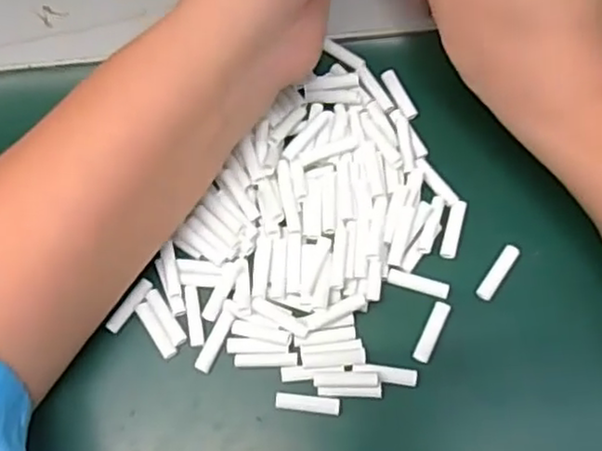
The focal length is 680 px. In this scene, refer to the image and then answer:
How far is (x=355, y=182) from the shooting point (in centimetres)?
25.8

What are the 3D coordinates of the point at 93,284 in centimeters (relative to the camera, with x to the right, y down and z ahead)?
(-6.9, 2.0, 22.6)

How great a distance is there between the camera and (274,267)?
0.833ft

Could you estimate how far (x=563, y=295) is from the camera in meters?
0.253

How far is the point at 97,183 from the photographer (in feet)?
0.690

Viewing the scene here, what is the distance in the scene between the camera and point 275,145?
10.48 inches

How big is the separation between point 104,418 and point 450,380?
12.4cm

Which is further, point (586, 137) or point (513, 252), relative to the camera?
point (513, 252)

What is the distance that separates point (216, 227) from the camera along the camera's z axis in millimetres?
255

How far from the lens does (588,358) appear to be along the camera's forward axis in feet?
0.809

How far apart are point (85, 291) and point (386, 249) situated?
0.108 meters

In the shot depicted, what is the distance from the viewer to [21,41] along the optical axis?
0.969 feet

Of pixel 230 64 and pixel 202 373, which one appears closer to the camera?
pixel 230 64

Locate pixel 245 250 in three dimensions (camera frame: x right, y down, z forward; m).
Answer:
(-0.021, 0.009, 0.256)

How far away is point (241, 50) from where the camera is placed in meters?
0.223

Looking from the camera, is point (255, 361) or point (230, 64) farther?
point (255, 361)

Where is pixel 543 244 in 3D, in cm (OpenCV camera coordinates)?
(9.0, 0.7, 25.7)

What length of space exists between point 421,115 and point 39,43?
0.550ft

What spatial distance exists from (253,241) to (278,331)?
0.035m

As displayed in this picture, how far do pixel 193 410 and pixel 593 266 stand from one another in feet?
0.504

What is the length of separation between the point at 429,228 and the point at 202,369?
98 mm
